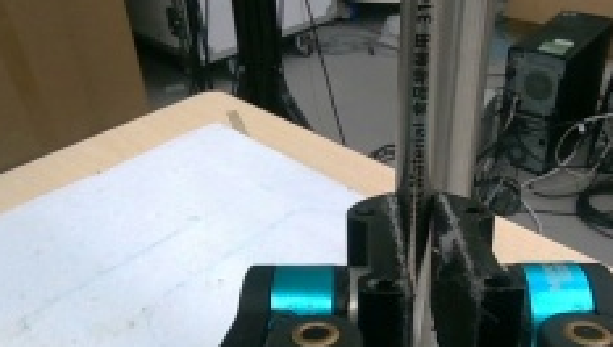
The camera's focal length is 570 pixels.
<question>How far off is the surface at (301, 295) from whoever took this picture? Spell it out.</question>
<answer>Eight centimetres</answer>
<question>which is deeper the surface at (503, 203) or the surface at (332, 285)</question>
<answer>The surface at (503, 203)</answer>
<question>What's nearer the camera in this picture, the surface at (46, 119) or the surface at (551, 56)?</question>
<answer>The surface at (551, 56)</answer>
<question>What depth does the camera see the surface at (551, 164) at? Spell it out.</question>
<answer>One hundred sixty-four centimetres</answer>
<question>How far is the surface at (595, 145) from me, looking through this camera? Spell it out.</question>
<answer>One hundred fifty-nine centimetres</answer>
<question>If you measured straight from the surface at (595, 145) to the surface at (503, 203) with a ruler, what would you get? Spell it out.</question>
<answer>Thirty-four centimetres</answer>
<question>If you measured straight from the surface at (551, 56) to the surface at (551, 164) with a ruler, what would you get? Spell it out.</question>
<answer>Thirty-four centimetres</answer>
